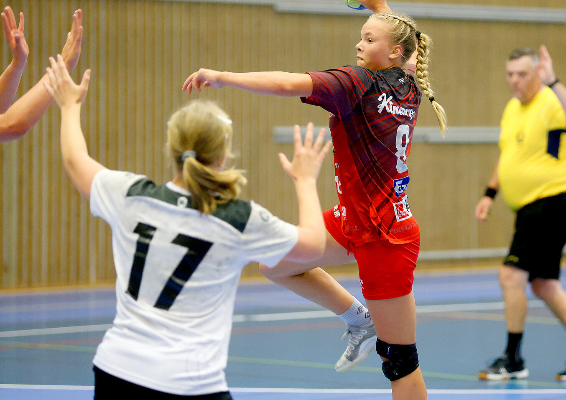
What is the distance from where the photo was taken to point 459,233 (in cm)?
2957

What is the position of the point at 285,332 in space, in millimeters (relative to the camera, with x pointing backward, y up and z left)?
(-17693, -1223, -25)

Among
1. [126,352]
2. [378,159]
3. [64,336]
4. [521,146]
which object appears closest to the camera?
[126,352]

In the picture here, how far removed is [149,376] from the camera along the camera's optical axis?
5.14 meters

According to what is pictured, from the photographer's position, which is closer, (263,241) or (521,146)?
(263,241)

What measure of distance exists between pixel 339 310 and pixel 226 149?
3169 millimetres

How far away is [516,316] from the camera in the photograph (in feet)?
43.1

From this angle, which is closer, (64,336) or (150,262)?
(150,262)

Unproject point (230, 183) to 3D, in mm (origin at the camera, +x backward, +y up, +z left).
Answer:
(-5329, 46, 144)

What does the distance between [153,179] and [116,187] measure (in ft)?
66.4

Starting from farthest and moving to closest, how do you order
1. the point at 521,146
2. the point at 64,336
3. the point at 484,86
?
the point at 484,86
the point at 64,336
the point at 521,146

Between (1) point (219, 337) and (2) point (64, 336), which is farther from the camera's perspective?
(2) point (64, 336)

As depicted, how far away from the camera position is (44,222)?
24122 mm

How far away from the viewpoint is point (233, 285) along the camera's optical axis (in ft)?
18.0

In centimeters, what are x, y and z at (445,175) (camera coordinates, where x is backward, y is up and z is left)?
(-2932, 38, -249)

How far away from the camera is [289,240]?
546 centimetres

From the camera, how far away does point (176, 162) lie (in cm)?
541

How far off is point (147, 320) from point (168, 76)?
66.2ft

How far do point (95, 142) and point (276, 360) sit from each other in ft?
34.1

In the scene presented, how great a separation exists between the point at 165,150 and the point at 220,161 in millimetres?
344

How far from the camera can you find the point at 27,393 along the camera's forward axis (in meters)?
12.1

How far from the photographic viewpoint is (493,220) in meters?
30.0

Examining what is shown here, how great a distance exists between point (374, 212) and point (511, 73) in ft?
20.5
